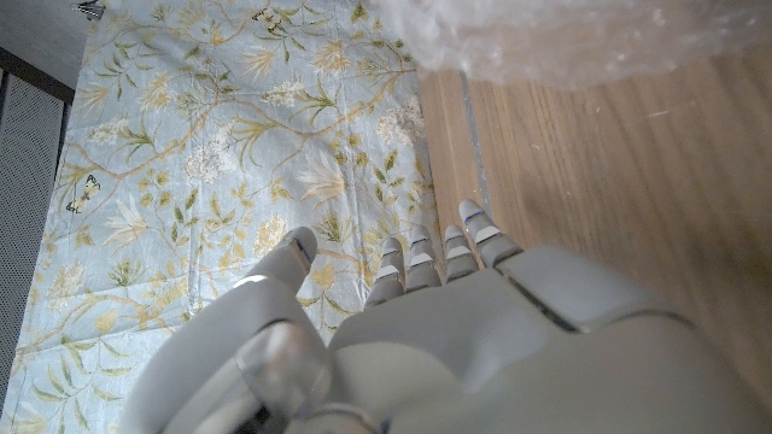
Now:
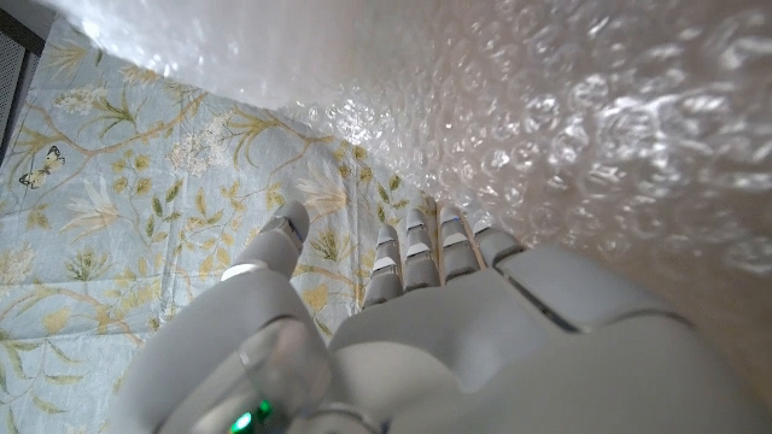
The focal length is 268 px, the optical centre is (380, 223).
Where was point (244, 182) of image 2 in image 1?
[250, 182]
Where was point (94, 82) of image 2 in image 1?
[117, 115]
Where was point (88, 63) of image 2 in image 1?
[111, 99]
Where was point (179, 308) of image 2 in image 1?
[204, 301]
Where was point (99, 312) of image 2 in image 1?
[139, 312]
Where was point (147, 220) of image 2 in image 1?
[171, 227]
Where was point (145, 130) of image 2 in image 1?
[162, 150]
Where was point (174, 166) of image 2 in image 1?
[189, 177]
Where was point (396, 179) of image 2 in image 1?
[390, 158]
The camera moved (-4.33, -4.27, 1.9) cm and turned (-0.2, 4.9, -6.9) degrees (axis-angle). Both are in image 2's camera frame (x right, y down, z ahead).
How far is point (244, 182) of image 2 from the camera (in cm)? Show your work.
Match in image 1: (250, 182)
Lens distortion: small
With the camera's turn undone = (250, 182) rotated by (0.2, -4.9, 6.9) degrees = (227, 162)
Disparity in y = 162 - 182 = -20 px
Pixels from centre = 162 - 223 = -61 px
Depth = (focal length × move down - pixels from centre × move ahead) / disparity = (268 × (-4.27) - (-61) × 1.9) / (-20) = (-1144.36 - (-115.9)) / (-20) = -1028.46 / (-20) = 51.4 cm
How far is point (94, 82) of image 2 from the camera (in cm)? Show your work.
Match in image 1: (117, 115)
Lens distortion: small, but non-square pixels can throw off triangulation
Estimated depth ≈ 58.0 cm
